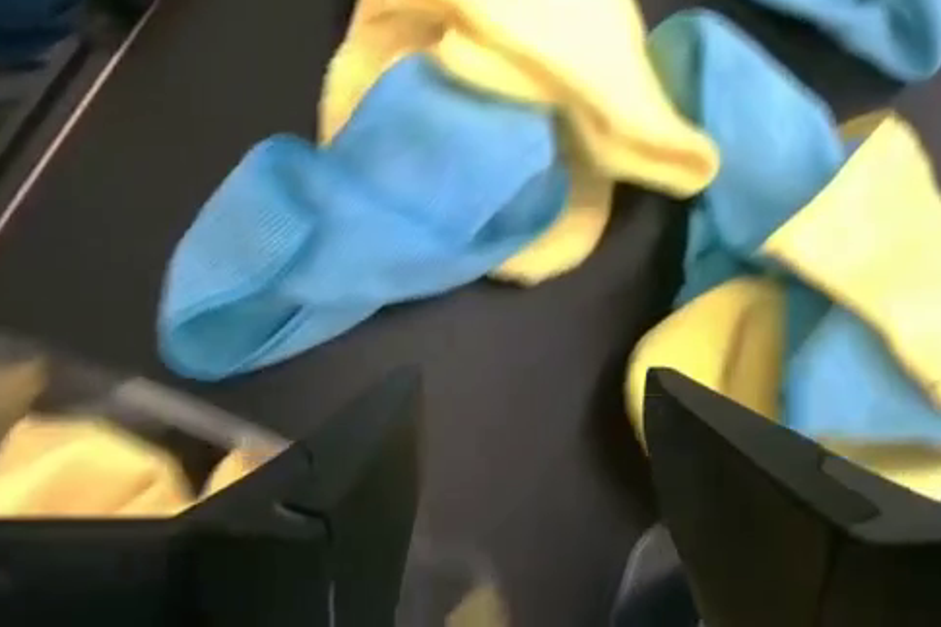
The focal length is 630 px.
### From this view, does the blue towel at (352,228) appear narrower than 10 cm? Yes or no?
Yes

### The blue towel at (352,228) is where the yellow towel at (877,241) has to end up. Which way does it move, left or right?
Left

